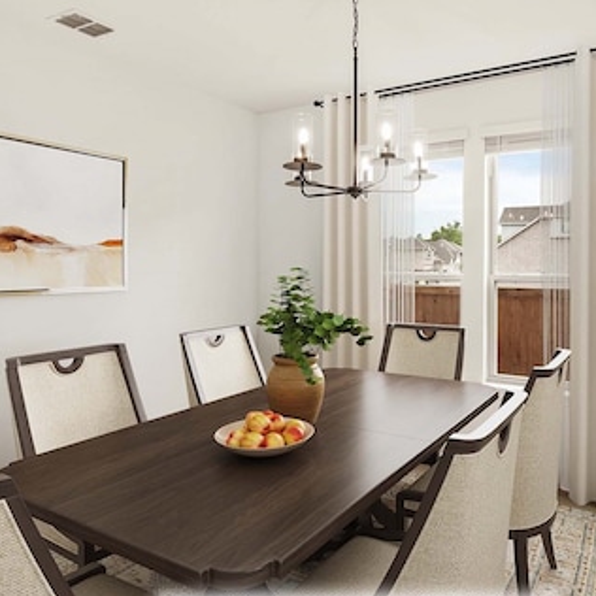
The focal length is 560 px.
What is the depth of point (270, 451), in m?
1.694
